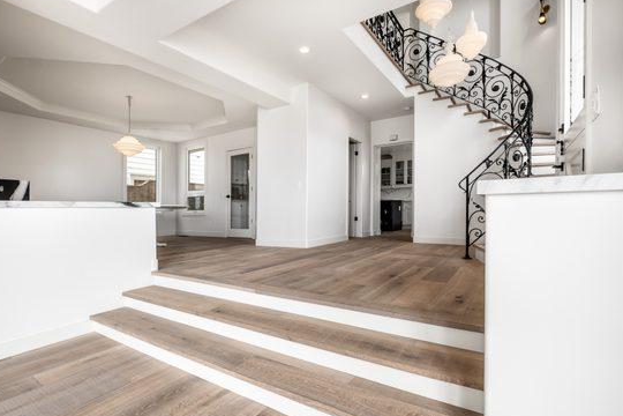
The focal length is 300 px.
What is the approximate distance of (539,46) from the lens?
18.1ft

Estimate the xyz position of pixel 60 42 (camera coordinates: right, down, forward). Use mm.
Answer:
(-2815, -1862, 3363)

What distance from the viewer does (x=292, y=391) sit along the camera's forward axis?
146cm

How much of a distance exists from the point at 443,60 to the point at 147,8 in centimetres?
296

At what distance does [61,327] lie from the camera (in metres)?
2.38

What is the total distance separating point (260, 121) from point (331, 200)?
1.94 metres

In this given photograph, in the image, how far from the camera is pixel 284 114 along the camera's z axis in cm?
515

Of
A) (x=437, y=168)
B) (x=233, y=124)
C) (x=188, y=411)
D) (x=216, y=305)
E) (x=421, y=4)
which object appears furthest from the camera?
(x=233, y=124)

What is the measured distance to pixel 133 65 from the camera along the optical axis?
3838 mm

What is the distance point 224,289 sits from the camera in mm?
2547

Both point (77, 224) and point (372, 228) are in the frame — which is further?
point (372, 228)

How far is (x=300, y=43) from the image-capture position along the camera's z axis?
3695 mm

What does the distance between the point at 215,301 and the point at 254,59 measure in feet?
10.6

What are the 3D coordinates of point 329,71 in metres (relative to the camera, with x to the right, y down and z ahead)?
(0.27, -2.05, 4.48)

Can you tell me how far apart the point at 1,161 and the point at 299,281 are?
6581mm

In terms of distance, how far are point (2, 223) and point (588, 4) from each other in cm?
392

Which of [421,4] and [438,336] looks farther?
[421,4]

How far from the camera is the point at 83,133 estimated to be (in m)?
6.69

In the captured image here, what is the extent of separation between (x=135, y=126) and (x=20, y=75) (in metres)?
2.62

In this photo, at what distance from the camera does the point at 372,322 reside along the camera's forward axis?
186 centimetres

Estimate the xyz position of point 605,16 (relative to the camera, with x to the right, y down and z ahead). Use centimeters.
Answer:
(134, -87, 135)

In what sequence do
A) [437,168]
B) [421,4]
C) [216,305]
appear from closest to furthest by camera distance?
[216,305] < [421,4] < [437,168]

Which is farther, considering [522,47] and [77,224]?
[522,47]
